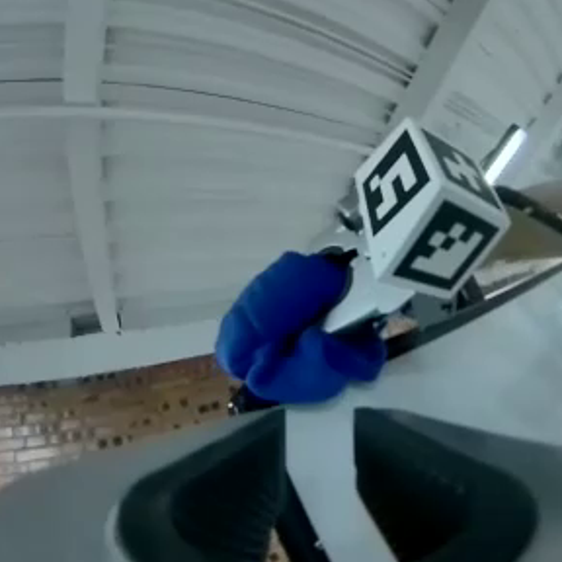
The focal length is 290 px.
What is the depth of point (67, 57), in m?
0.695
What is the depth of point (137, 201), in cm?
127.8
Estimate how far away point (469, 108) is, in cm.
177.1
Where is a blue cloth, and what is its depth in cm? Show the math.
Location: (270, 342)
Endpoints: (261, 271), (324, 399)
Apparent size = √((324 - 261)² + (399 - 271)²) = 143 px
Actual size ≈ 10.6 cm
Depth = focal length × actual size / apparent size = 290 × 10.6 / 143 = 21.5 cm
